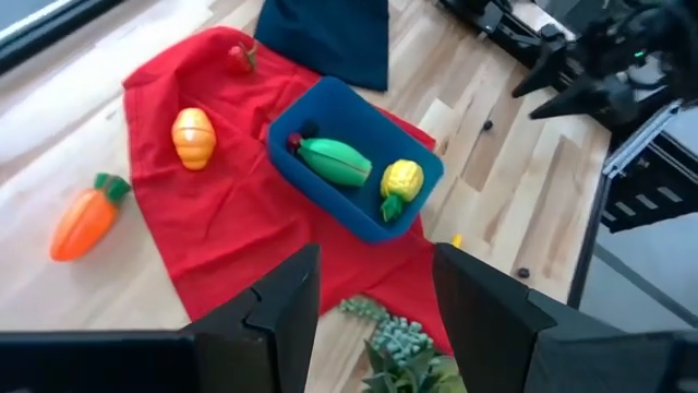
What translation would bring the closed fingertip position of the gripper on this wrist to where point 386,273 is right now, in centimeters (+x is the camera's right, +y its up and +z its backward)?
(3.3, -7.0, -31.8)

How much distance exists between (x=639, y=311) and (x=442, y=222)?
179.5cm

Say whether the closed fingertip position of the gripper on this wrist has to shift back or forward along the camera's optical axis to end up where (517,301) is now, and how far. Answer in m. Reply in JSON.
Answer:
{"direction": "back", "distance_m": 0.041}

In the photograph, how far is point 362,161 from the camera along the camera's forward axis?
42.5 centimetres

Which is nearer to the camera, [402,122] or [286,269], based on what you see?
[286,269]

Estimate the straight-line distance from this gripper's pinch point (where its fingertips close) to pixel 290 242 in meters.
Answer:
0.31

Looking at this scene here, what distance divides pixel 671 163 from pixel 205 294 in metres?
0.83

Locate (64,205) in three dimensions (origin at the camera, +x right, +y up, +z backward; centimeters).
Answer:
(-29.4, -0.6, -35.9)

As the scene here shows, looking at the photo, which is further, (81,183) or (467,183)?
(467,183)

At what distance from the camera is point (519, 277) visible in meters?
0.50

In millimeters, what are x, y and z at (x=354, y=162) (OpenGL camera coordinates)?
(5, 45, -420)

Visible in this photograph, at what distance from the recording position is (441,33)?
2.054 ft

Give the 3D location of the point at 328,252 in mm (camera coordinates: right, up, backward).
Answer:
(-26, -63, -419)

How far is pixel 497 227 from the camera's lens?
515 millimetres

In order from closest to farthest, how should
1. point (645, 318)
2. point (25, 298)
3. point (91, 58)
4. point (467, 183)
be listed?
point (25, 298)
point (91, 58)
point (467, 183)
point (645, 318)

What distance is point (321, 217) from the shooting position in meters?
0.43

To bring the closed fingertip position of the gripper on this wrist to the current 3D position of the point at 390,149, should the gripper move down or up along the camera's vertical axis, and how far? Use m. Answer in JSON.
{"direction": "up", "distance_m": 0.085}

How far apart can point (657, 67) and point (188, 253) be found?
568 millimetres

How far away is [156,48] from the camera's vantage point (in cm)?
44.9

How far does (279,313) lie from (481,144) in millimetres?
556

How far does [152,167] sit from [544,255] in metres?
0.54

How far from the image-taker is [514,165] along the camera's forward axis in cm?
56.8

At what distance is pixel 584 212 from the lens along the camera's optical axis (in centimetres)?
57.9

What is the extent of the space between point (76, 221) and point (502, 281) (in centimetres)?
38.0

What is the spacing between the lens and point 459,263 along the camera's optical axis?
0.09 meters

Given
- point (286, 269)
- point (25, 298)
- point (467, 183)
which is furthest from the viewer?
point (467, 183)

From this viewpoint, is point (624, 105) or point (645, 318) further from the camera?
point (645, 318)
